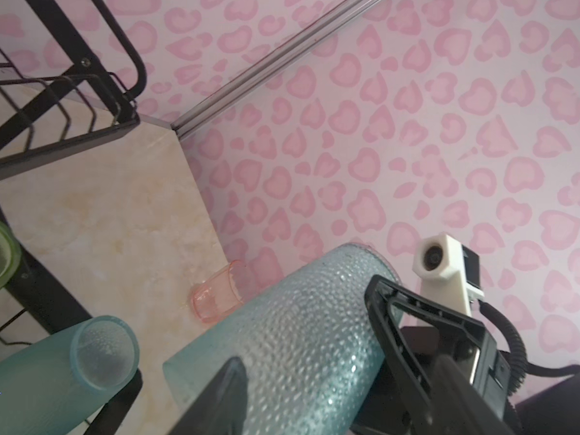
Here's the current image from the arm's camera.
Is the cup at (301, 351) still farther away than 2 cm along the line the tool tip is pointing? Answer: Yes
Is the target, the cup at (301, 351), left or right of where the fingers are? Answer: Left
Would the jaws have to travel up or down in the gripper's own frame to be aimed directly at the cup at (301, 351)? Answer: Down
